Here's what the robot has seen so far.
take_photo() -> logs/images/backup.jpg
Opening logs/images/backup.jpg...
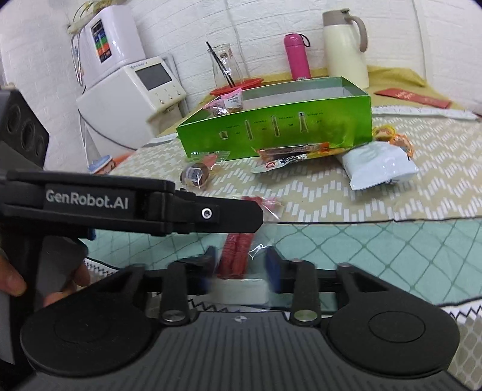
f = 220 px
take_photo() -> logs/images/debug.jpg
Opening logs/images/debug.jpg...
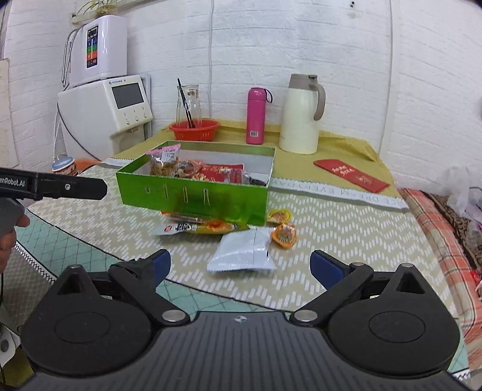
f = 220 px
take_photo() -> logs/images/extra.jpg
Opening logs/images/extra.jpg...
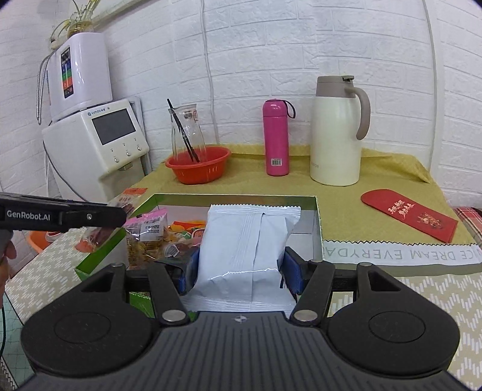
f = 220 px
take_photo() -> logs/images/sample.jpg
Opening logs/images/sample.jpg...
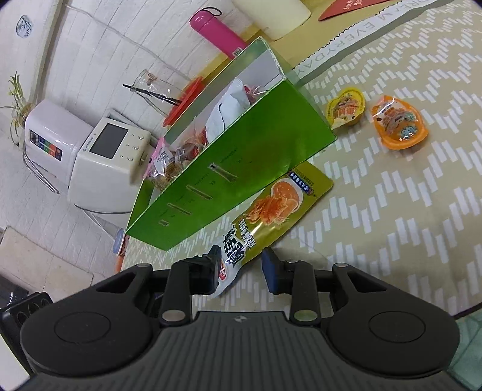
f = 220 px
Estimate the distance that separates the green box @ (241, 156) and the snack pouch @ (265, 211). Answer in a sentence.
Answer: That's roughly 1.9 inches.
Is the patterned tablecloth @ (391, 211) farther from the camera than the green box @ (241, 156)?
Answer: No.
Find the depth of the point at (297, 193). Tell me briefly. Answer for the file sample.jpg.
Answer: 6.6 inches, roughly.
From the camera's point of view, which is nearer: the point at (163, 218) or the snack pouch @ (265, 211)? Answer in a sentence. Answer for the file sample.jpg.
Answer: The nearer one is the snack pouch @ (265, 211).
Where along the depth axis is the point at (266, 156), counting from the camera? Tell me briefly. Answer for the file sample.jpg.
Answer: Close to 7.2 inches.
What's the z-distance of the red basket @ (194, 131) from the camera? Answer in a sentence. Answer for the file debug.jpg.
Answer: It's roughly 28.0 inches from the lens.
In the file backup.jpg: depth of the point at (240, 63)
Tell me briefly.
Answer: Depth: 28.8 inches.
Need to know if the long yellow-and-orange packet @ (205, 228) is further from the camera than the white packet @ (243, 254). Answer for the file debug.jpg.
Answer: Yes.
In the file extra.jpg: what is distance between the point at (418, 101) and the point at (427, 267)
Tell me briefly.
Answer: Around 18.6 inches.
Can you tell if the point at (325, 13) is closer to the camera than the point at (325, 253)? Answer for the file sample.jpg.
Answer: No.
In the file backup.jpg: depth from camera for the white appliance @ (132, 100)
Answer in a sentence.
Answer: It's about 26.9 inches away.
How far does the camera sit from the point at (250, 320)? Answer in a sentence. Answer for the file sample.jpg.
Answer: That's 2.1 inches.
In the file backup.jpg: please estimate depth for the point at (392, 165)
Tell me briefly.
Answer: Around 6.7 inches.
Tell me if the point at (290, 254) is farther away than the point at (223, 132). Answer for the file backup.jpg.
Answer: No.
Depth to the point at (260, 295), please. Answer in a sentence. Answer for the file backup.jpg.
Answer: I'd say 4.7 inches.
